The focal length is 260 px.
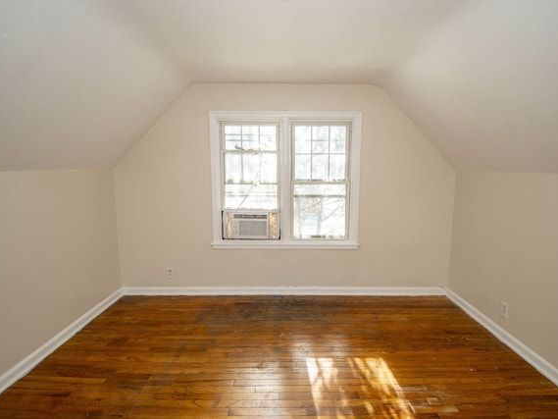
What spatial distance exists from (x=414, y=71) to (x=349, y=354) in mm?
2430

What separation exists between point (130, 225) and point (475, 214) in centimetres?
385

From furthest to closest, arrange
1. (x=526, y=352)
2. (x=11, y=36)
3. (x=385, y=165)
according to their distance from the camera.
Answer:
(x=385, y=165), (x=526, y=352), (x=11, y=36)

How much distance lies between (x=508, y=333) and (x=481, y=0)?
8.36ft

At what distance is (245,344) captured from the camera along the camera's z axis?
229 cm

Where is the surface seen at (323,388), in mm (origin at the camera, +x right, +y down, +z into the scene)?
(314, 1249, 1813)

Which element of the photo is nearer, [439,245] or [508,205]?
[508,205]

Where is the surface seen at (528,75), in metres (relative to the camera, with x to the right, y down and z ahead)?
(1.41, -0.76, 1.41)

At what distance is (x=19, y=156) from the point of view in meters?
1.89

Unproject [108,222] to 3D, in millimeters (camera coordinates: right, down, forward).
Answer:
(-1904, 142, 3005)

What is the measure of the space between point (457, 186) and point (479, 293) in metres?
1.18

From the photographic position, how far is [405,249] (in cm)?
309

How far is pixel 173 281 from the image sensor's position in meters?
3.22

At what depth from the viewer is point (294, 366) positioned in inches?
79.4

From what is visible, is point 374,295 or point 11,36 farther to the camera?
point 374,295

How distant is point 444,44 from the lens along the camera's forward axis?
1.68 m

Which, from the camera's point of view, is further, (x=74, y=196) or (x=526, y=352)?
(x=74, y=196)

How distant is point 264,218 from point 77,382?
2095 mm

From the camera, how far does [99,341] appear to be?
2.37 metres

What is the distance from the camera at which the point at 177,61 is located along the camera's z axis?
7.55 ft

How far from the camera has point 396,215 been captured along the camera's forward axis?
120 inches

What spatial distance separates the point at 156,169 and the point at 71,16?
1.81 m

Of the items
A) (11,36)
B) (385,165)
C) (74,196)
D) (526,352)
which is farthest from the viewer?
(385,165)
